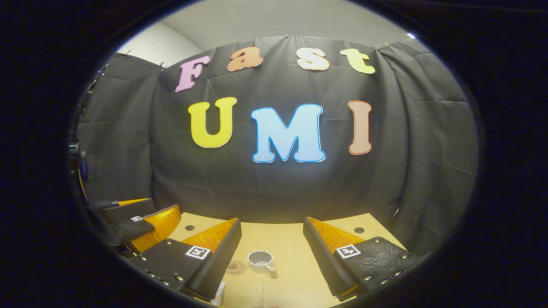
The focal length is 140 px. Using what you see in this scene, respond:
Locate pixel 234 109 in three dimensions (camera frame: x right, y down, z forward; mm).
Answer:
(-218, -292, 677)

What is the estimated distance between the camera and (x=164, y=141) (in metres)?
0.72

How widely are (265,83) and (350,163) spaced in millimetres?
672

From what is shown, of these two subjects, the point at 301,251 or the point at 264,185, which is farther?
the point at 264,185

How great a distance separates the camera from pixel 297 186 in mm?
668

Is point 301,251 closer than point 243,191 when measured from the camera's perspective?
Yes

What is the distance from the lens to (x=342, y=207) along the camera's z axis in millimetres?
655

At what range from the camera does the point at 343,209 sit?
25.78 inches

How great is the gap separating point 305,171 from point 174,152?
0.81 m

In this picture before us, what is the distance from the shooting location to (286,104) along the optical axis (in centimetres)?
65.2

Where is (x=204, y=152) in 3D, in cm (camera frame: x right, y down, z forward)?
(-39.5, -3.0, 70.6)

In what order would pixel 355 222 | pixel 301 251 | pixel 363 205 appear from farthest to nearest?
pixel 363 205
pixel 355 222
pixel 301 251

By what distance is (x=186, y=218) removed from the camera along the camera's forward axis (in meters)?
0.60

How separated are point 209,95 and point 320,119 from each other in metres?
0.66

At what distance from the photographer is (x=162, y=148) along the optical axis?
2.362 feet

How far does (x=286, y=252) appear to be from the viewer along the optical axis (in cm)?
42.6

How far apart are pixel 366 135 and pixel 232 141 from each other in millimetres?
718

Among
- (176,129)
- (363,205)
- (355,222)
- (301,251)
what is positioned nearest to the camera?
(301,251)

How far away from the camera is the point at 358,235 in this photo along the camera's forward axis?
0.46 meters

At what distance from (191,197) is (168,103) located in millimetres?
773

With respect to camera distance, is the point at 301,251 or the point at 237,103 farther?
the point at 237,103

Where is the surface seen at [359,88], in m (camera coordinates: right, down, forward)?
(0.510, -0.472, 0.615)

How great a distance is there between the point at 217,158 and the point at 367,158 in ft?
2.70
